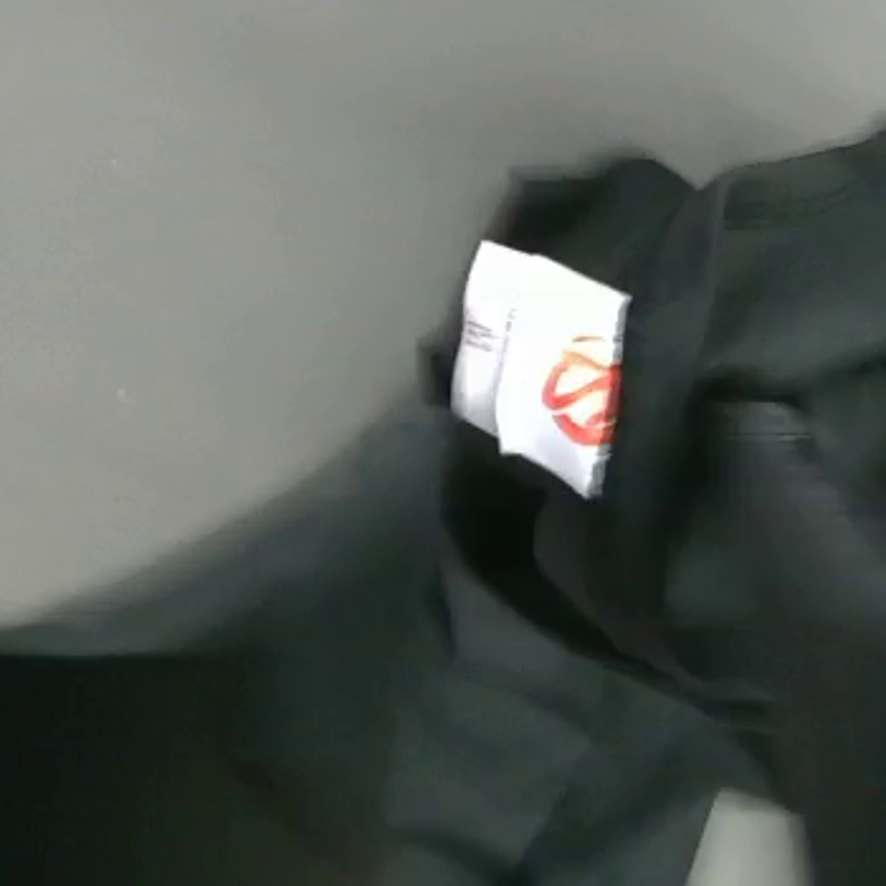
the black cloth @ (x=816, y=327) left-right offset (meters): 0.062 right
